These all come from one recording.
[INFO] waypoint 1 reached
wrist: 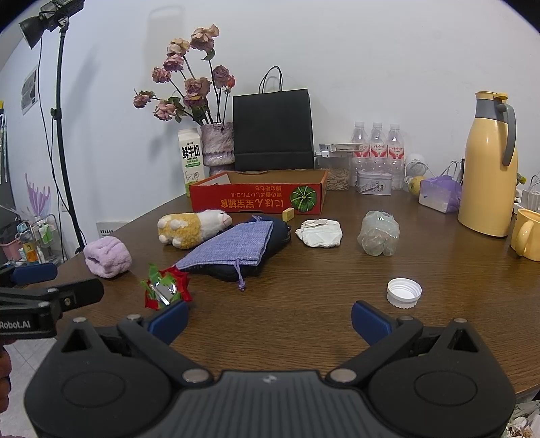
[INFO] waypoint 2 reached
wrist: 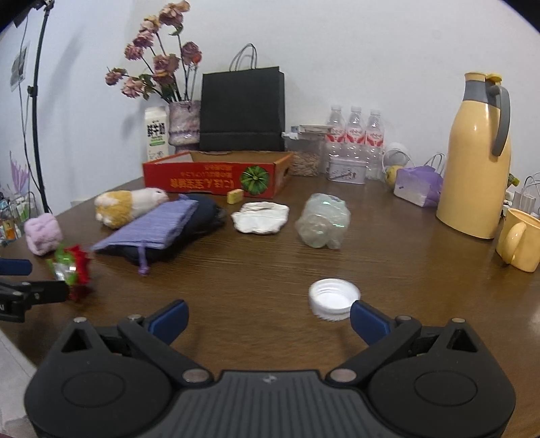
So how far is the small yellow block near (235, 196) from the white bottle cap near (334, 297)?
Straight-line distance, the small yellow block near (235, 196) to the white bottle cap near (334, 297): 12.4 inches.
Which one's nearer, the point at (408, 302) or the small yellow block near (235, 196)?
Of the point at (408, 302) and the small yellow block near (235, 196), the camera is closer to the point at (408, 302).
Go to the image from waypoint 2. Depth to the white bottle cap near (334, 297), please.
The white bottle cap near (334, 297) lies at roughly 7.7 inches from the camera.
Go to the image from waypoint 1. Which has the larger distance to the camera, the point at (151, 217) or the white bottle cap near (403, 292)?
Comparing the point at (151, 217) with the white bottle cap near (403, 292), the object at greater depth is the point at (151, 217).
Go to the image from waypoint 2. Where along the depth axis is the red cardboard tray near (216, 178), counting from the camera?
The depth of the red cardboard tray near (216, 178) is 19.4 inches.
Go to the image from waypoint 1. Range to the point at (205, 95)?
The point at (205, 95) has a depth from the camera of 25.8 inches.
